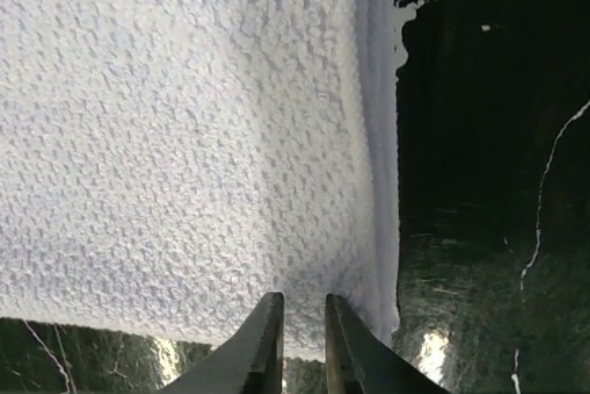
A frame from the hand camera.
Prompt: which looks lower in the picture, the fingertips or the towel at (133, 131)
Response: the fingertips

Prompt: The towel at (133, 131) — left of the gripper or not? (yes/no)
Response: yes

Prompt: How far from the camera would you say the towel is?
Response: ~15.2 cm

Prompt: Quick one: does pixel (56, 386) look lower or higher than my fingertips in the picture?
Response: lower

